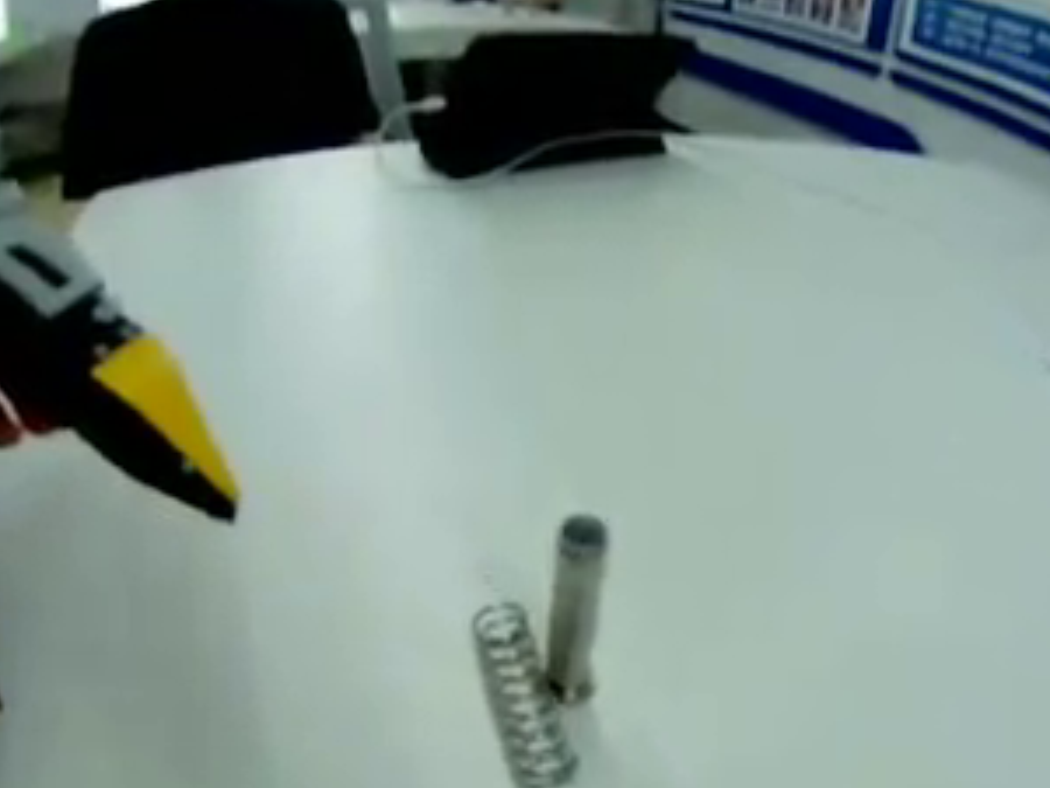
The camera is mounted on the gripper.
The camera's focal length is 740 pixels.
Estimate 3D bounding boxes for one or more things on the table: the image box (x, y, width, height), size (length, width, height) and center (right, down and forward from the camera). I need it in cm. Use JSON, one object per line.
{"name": "small metal cylinder", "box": [546, 515, 63, 189], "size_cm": [1.2, 0.9, 5.9], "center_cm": [1.2, 5.5, 17.1]}

